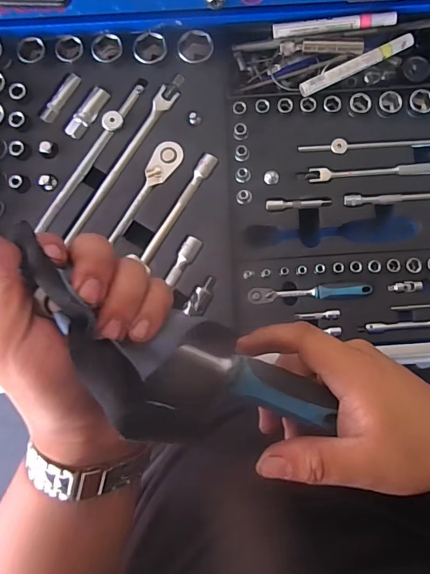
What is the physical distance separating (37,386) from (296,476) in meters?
0.141

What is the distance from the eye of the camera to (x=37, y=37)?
465 mm

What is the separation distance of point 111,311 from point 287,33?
404 millimetres

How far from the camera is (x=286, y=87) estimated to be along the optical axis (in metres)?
0.447

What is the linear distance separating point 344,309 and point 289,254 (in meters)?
0.083

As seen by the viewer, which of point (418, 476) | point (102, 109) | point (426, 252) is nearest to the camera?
point (418, 476)

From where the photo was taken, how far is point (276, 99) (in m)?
0.441

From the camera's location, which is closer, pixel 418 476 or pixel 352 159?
pixel 418 476

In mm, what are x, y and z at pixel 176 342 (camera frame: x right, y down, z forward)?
(-20, 29, 233)

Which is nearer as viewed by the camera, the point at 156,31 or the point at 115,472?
the point at 115,472

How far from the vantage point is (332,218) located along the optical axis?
0.444 m

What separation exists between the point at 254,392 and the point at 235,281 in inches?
8.36

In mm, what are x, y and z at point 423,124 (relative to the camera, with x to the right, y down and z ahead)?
(240, -187, 433)

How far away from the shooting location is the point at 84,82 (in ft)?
1.555

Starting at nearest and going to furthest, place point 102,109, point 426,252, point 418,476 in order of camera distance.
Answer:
point 418,476 → point 426,252 → point 102,109

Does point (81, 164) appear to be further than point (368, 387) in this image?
Yes

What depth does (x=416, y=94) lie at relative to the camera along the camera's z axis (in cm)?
42.4

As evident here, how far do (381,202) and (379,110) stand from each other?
107mm

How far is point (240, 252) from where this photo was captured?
44.9 centimetres

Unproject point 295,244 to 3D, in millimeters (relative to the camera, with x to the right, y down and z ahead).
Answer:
(90, -48, 445)

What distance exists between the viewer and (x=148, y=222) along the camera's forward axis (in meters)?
0.465

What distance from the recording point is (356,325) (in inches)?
16.99

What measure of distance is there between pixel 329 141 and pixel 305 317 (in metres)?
0.199
